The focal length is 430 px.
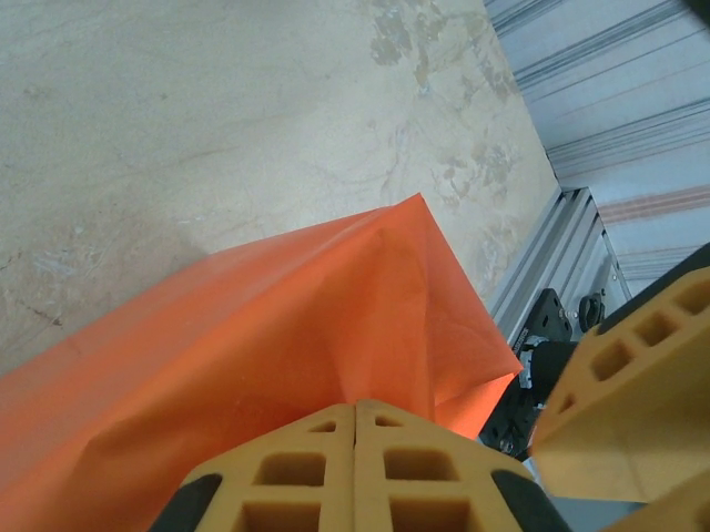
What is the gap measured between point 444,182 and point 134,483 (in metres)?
0.357

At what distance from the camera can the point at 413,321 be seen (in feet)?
0.358

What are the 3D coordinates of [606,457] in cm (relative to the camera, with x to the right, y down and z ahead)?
(5.7, 4.3, 9.6)

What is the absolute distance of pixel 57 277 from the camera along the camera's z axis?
0.622 feet

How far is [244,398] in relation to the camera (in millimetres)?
81

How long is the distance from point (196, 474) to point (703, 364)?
0.325 ft

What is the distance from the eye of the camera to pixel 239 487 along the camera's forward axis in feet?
0.198

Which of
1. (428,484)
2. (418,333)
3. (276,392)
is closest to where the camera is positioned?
(428,484)

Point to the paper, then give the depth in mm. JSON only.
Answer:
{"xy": [279, 334], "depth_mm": 87}

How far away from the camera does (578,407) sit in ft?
0.313

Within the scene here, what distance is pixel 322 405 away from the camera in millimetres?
91

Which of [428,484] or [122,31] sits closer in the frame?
[428,484]

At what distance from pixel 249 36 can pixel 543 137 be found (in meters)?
0.469

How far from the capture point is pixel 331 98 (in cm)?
30.9

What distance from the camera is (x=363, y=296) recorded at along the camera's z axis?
10.2cm

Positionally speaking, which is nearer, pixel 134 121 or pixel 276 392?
pixel 276 392

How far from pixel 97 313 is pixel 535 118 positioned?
0.584 m

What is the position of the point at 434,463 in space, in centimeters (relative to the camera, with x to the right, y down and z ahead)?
(1.4, 3.3, 7.2)
